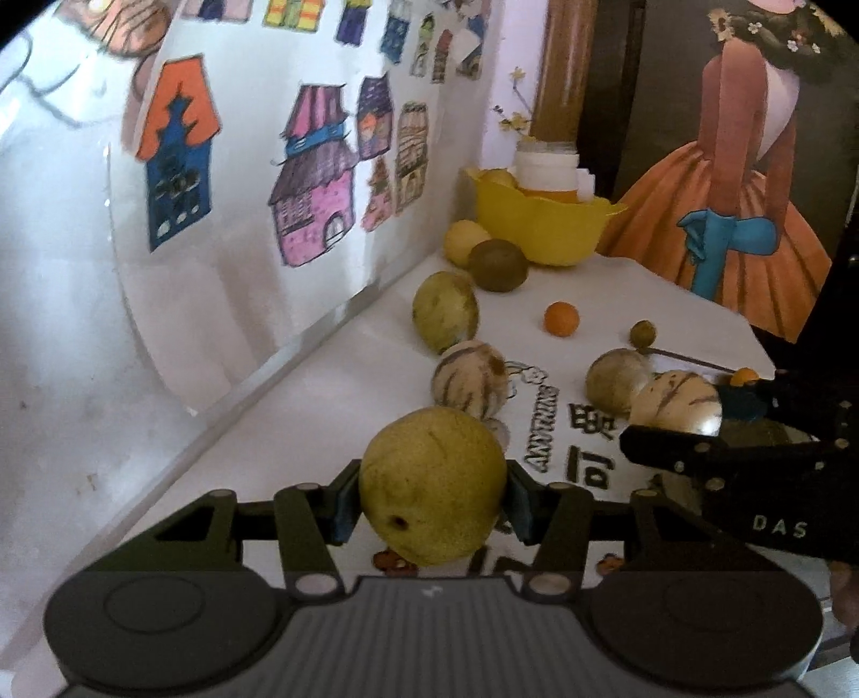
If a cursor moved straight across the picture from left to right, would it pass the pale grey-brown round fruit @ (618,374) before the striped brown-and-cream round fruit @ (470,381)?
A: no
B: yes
A
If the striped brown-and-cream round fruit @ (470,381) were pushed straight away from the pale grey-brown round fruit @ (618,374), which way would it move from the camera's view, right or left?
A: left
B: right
A
